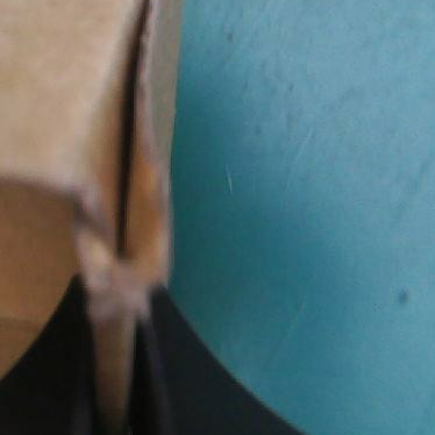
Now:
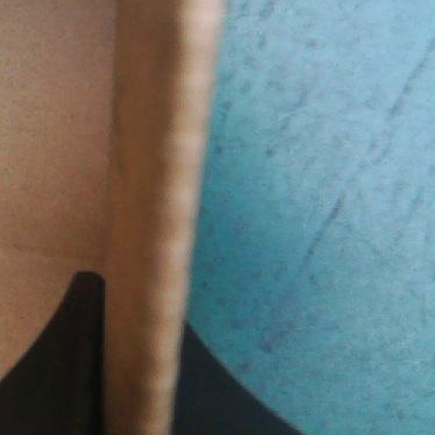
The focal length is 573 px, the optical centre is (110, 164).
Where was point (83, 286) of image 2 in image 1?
on the gripper
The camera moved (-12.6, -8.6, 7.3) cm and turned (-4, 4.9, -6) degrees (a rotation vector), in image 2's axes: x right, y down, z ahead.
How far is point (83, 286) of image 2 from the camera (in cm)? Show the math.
Same point in image 1: it moves with the camera, so can't triangulate
Depth by eye ≈ 11.0 cm
